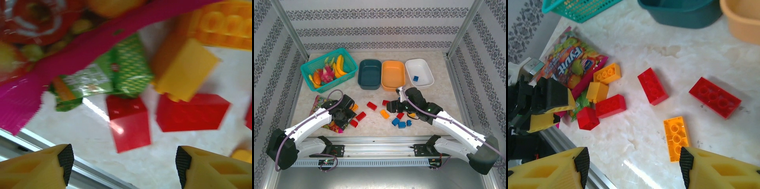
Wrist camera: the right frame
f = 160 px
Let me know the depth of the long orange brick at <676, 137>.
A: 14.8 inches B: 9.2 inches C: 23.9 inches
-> B
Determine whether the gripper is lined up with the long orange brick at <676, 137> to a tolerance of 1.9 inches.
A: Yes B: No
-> B
